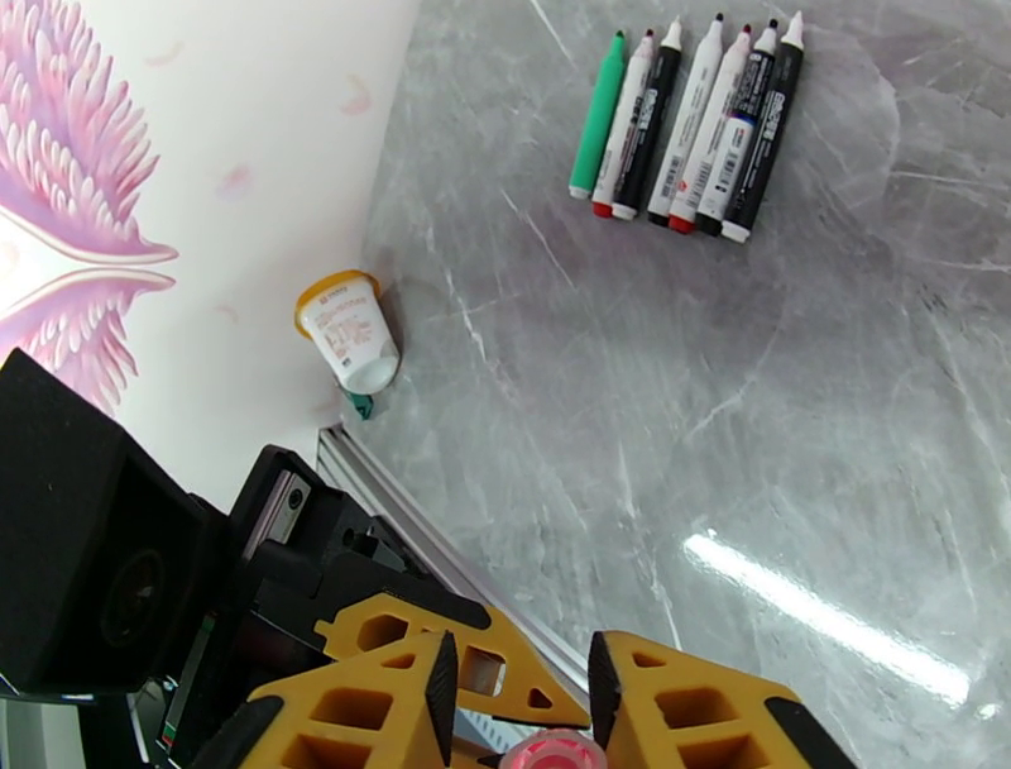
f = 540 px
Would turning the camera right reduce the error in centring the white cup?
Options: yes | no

no

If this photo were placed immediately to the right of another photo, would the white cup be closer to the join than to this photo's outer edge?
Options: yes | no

yes

